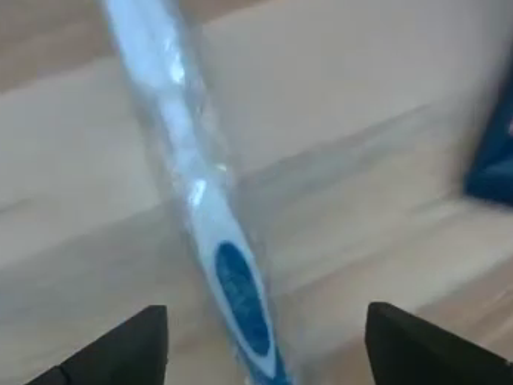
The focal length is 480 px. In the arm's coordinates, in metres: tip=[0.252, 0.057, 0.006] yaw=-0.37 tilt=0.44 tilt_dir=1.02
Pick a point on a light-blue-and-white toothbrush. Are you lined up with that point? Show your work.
Light-blue-and-white toothbrush: at (225, 250)
Spot straight below the gripper: (259, 307)
Error right in the image ≈ -0.010 m
Error up in the image ≈ 0.015 m
Image right, in the arm's axes = (cos(yaw), sin(yaw)) = (cos(-0.37), sin(-0.37)) = (0.932, -0.362)
Image up, in the arm's axes = (-sin(yaw), cos(yaw)) = (0.362, 0.932)
Move = error right × image right + error up × image up = -0.010 × (0.932, -0.362) + 0.015 × (0.362, 0.932) = (-0.004, 0.018) m
Goal = tip + move = (0.252, 0.057) + (-0.004, 0.018) = (0.248, 0.075) m
Length of the move = √((-0.004)² + 0.018²) = 0.018 m
Lined up (within 0.02 m)? 0.018 < 0.02, so yes
